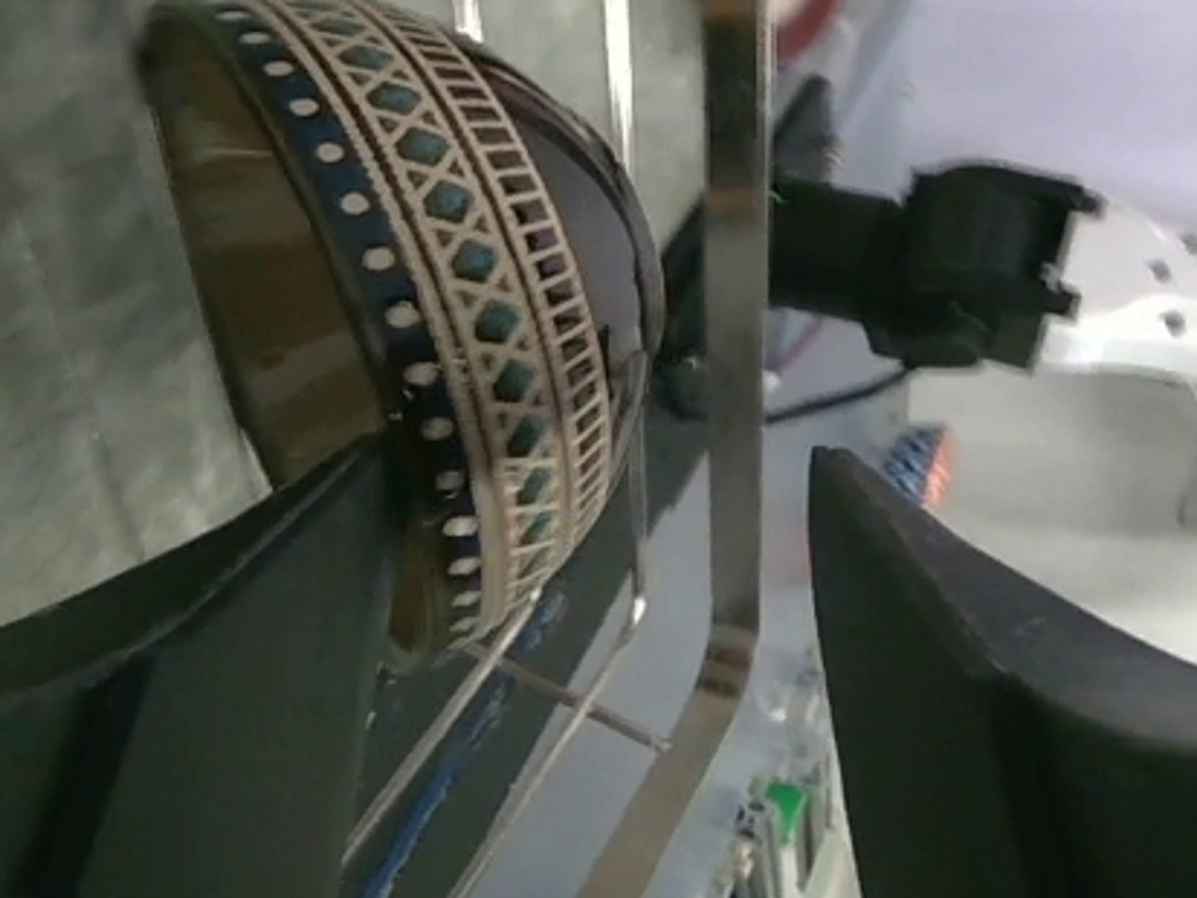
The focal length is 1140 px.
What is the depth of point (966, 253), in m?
0.47
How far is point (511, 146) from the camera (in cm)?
15.2
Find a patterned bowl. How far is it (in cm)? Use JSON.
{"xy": [427, 265], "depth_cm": 13.9}
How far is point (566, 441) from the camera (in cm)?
15.4
